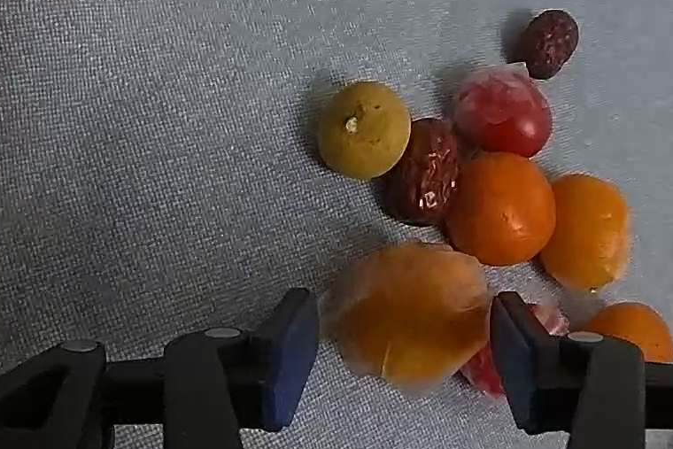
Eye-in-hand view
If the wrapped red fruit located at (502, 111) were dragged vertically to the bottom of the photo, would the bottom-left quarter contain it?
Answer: No
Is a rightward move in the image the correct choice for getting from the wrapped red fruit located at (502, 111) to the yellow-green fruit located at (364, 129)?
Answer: No
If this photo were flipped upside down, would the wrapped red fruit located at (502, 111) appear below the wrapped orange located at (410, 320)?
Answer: Yes
